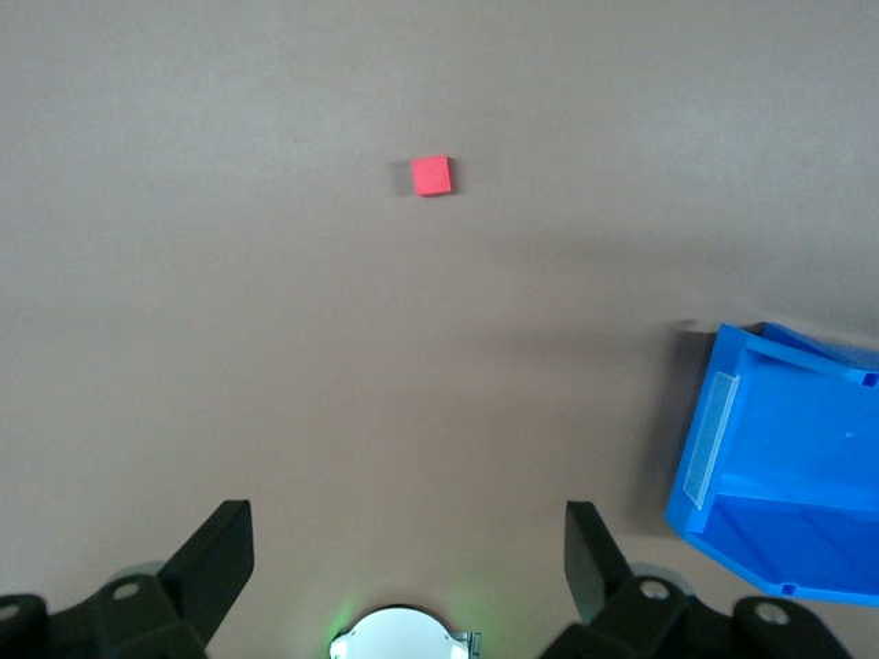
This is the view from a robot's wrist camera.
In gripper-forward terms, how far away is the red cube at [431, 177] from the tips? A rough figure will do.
0.38 metres
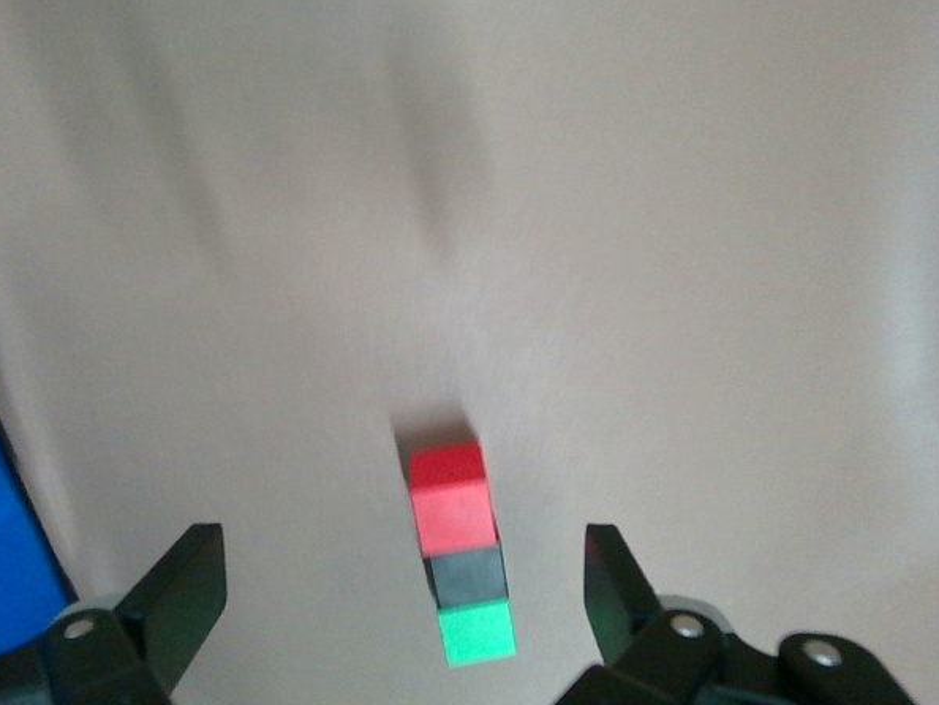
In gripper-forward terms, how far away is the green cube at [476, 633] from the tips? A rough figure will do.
0.11 metres
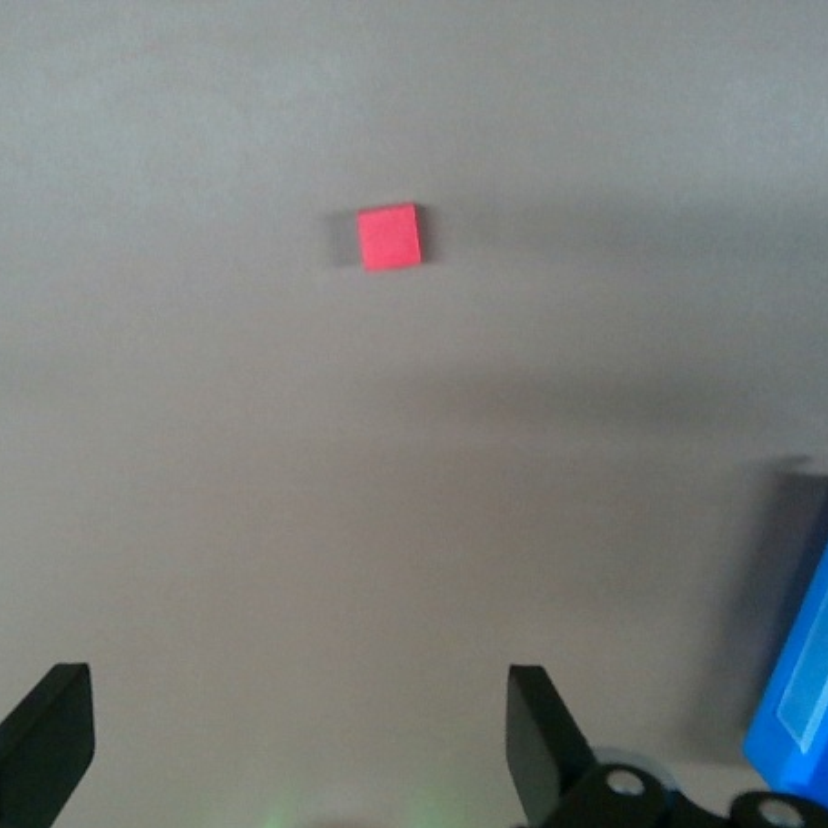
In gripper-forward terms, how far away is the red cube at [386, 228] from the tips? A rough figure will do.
0.28 metres
